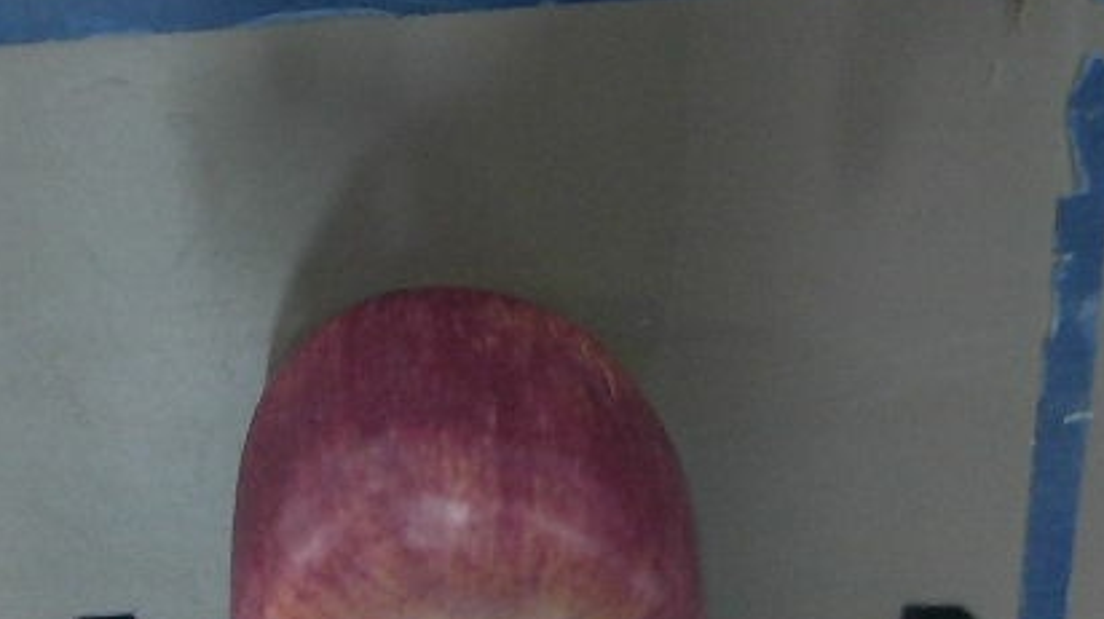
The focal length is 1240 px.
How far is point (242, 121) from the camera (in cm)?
21.3
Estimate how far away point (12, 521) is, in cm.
23.7
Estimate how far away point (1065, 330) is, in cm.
22.9
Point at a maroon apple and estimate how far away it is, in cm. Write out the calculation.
Location: (470, 609)
Edges: (234, 558), (695, 558)
Size in the image = 695 − 234 = 461 px
True size ≈ 6.7 cm
Distance = focal length × true size / size in the image = 1240 × 6.7 / 461 = 18.0 cm
